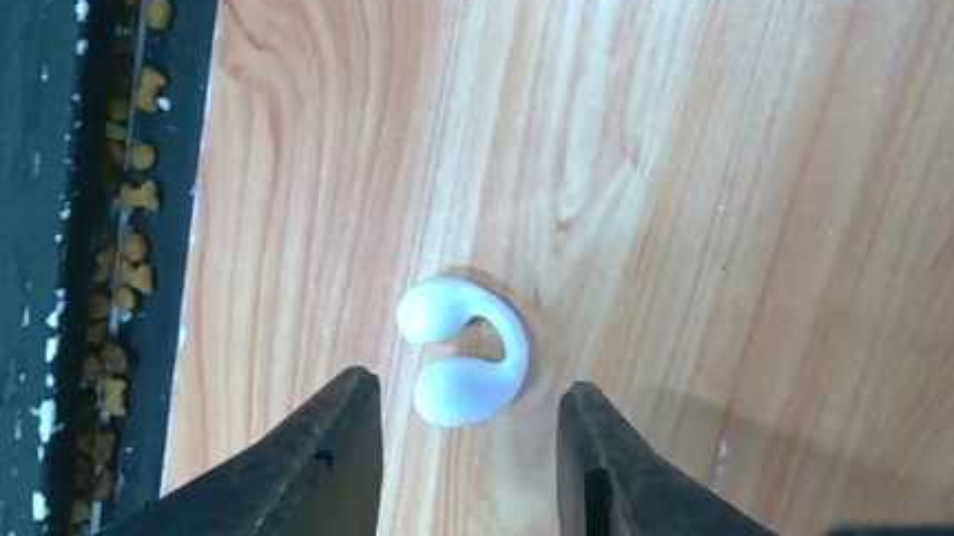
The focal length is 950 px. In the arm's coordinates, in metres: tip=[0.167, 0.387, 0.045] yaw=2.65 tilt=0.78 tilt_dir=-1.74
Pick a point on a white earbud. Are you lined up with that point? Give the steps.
White earbud: at (463, 386)
Going straight down, the gripper lands at: (524, 355)
Error right in the picture: about -0.012 m
Error up in the picture: about -0.007 m
Picture right, in the arm's axes = (cos(yaw), sin(yaw)) = (cos(2.65), sin(2.65)) = (-0.882, 0.472)
Picture up, in the arm's axes = (-sin(yaw), cos(yaw)) = (-0.472, -0.882)
Move = error right * picture right + error up * picture up = -0.012 * (-0.882, 0.472) + (-0.007) * (-0.472, -0.882) = (0.014, 0.001) m
New position = tip + move = (0.167, 0.387) + (0.014, 0.001) = (0.181, 0.388) m
Distance to move = sqrt(0.014^2 + 0.001^2) = 0.014 m
Lined up (within 0.02 m)? 0.014 < 0.02, so yes
